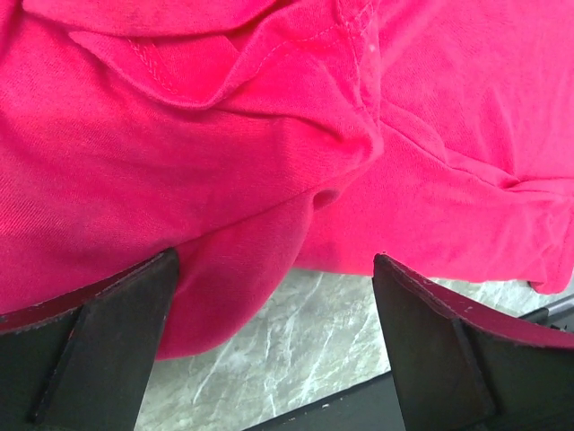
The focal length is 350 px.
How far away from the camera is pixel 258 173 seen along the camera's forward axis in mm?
148

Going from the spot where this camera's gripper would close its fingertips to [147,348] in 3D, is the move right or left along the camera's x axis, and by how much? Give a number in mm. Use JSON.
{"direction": "left", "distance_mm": 43}

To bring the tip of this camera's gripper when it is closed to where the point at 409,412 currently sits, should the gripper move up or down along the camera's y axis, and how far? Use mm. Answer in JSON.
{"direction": "down", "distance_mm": 40}

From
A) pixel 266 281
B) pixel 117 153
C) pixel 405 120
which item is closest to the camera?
pixel 117 153

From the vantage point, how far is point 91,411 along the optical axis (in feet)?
0.290

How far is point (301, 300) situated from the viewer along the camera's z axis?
19.9 centimetres

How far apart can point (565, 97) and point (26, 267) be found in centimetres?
38.1

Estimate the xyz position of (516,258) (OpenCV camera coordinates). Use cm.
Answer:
(20.0, 3.5, 30.2)

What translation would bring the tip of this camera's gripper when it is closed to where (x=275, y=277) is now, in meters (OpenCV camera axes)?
(0.001, 0.010, 0.013)

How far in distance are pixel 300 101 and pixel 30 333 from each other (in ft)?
0.385

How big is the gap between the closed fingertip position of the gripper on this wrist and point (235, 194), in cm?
3.2

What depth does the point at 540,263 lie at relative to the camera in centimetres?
32.4

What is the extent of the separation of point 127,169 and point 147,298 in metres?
0.049

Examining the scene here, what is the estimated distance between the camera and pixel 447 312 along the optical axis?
8.4 centimetres

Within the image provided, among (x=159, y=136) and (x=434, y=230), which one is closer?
(x=159, y=136)

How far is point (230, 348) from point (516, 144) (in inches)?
9.90

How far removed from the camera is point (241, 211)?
0.152 meters

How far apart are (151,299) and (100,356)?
0.034 metres

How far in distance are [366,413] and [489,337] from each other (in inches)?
8.92

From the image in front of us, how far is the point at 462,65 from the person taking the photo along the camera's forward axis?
215 millimetres

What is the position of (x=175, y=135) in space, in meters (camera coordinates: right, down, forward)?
(-0.042, -0.032, 0.134)

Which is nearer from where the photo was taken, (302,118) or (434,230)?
(302,118)

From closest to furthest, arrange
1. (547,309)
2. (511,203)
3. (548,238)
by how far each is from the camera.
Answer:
(511,203), (548,238), (547,309)

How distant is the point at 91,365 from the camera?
0.088 metres

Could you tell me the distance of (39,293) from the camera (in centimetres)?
12.7

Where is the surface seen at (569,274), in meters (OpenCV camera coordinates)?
(0.294, 0.058, 0.359)
